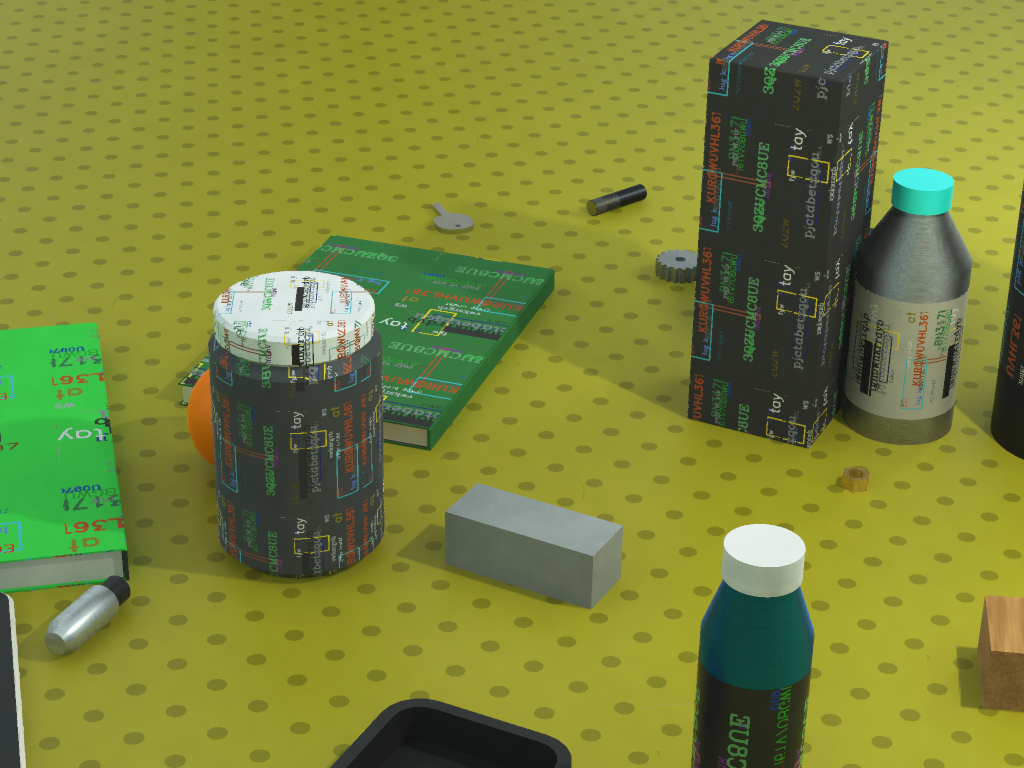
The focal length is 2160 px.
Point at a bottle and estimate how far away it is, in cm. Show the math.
Position in the image: (754, 656)
Edge pixels: (699, 643), (812, 651)
Size in pixels = √((812 - 699)² + (651 - 643)²) = 113 px
Physical size ≈ 4.2 cm
Distance from the camera = focal length × physical size / size in pixels = 2160 × 4.2 / 113 = 80.3 cm
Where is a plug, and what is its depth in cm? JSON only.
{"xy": [86, 615], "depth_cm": 93.9}
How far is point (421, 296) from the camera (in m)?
1.235
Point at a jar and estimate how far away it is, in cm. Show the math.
Position in the image: (297, 423)
Edge pixels: (292, 271), (302, 577)
Size in pixels = √((302 - 292)² + (577 - 271)²) = 306 px
Physical size ≈ 14.0 cm
Distance from the camera = focal length × physical size / size in pixels = 2160 × 14.0 / 306 = 98.8 cm
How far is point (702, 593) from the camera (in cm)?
99.0
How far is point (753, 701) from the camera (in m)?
0.803
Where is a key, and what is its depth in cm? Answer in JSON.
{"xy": [451, 221], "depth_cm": 135.5}
